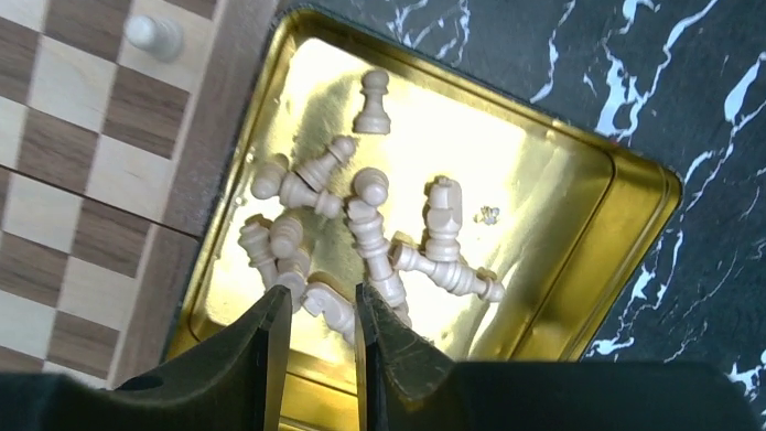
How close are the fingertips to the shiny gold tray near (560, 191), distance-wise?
146 millimeters.
